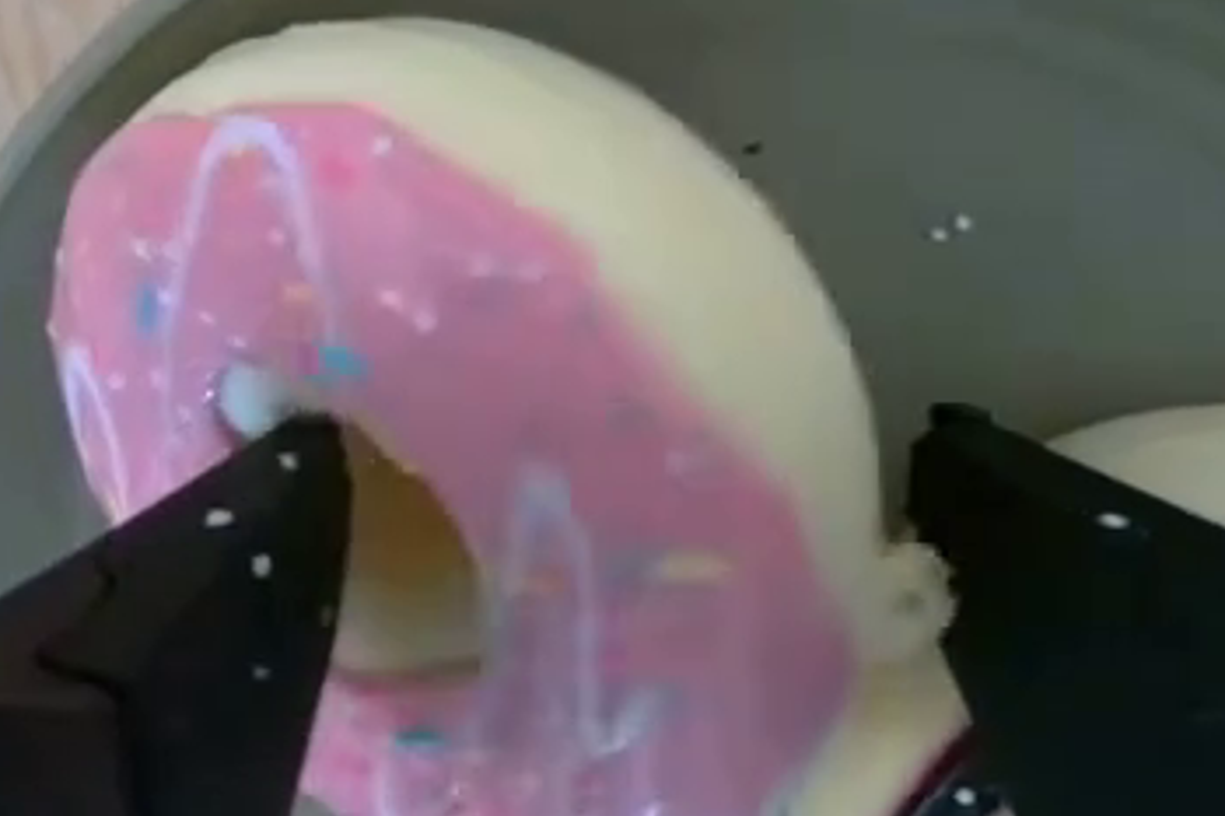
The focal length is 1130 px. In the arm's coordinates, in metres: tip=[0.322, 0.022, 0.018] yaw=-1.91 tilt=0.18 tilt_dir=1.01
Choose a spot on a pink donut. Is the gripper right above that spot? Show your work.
Pink donut: pixel (446, 320)
Going straight down, the gripper lands at: (630, 444)
Error right in the picture ≈ -0.015 m
Error up in the picture ≈ 0.017 m
Picture right, in the arm's axes = (cos(yaw), sin(yaw)) = (cos(-1.91), sin(-1.91)) = (-0.333, -0.943)
Picture up, in the arm's axes = (-sin(yaw), cos(yaw)) = (0.943, -0.333)
Move = error right × picture right + error up × picture up = -0.015 × (-0.333, -0.943) + 0.017 × (0.943, -0.333) = (0.021, 0.008) m
New position = tip + move = (0.322, 0.022) + (0.021, 0.008) = (0.343, 0.030) m
Length of the move = √(0.021² + 0.008²) = 0.022 m
Lined up (within 0.02 m)? 0.022 ≥ 0.02, so no
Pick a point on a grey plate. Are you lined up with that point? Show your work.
Grey plate: pixel (1076, 5)
Going straight down, the gripper lands at: (630, 444)
Error right in the picture ≈ 0.041 m
Error up in the picture ≈ 0.040 m
Picture right, in the arm's axes = (cos(yaw), sin(yaw)) = (cos(-1.91), sin(-1.91)) = (-0.333, -0.943)
Picture up, in the arm's axes = (-sin(yaw), cos(yaw)) = (0.943, -0.333)
Move = error right × picture right + error up × picture up = 0.041 × (-0.333, -0.943) + 0.040 × (0.943, -0.333) = (0.024, -0.052) m
New position = tip + move = (0.322, 0.022) + (0.024, -0.052) = (0.346, -0.030) m
Length of the move = √(0.024² + (-0.052)²) = 0.057 m
Lined up (within 0.02 m)? 0.057 ≥ 0.02, so no
